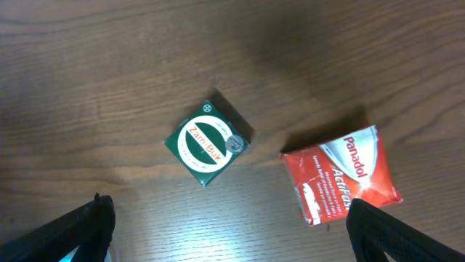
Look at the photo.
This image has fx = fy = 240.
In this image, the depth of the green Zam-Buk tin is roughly 233 millimeters.
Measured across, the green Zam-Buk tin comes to 61 millimeters.
